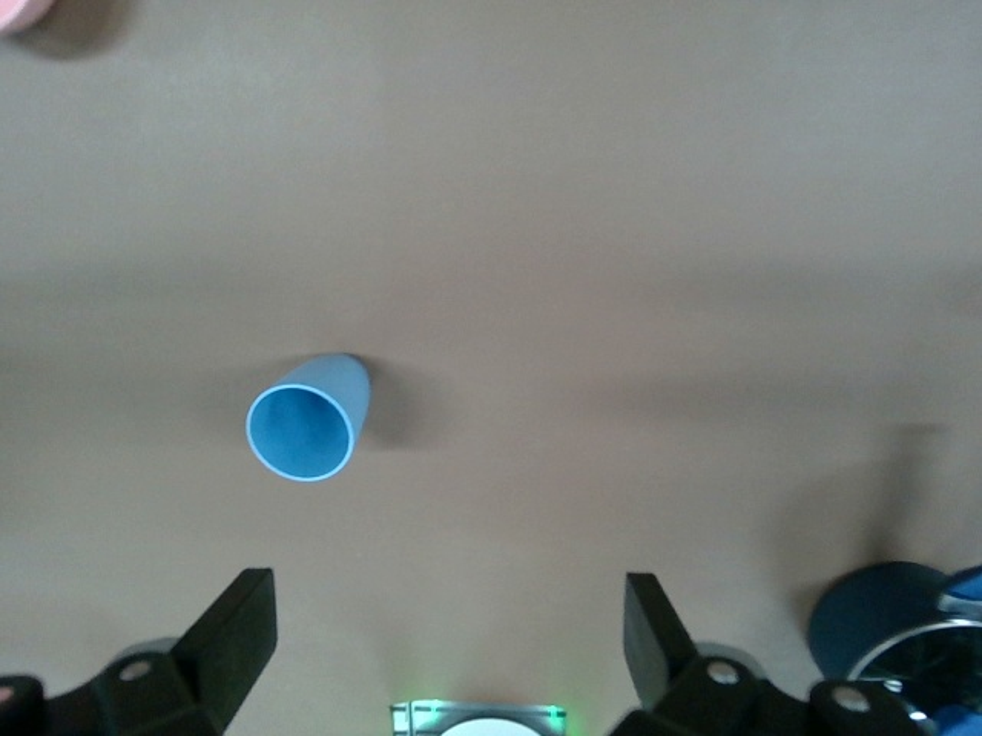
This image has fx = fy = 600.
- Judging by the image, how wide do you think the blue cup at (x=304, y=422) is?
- 10.6 centimetres
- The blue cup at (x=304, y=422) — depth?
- 49.2 centimetres
